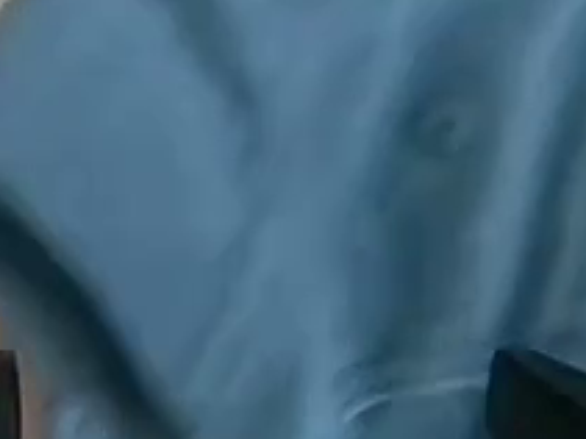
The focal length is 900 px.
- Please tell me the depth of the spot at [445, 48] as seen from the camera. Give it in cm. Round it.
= 15
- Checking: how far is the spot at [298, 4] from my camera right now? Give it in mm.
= 139
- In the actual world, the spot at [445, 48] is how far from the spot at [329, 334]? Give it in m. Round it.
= 0.05
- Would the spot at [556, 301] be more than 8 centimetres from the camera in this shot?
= yes
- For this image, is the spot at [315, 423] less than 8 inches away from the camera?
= yes
